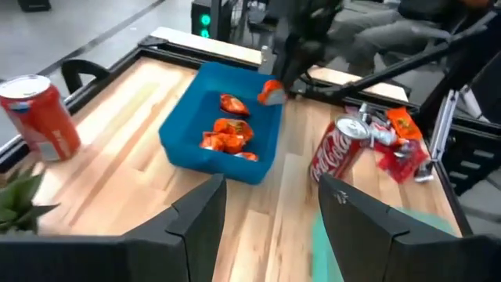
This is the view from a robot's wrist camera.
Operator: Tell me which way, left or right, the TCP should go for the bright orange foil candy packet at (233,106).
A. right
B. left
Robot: B.
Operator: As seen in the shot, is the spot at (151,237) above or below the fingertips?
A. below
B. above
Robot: A.
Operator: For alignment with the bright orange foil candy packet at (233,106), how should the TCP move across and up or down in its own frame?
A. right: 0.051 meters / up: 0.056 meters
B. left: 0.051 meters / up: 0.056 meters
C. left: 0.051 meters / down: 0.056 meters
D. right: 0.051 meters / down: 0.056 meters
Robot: C.
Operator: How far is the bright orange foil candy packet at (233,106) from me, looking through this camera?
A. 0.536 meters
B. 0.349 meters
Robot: A.
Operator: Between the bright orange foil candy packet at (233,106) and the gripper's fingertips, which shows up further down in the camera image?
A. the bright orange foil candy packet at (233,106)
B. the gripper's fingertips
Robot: B.
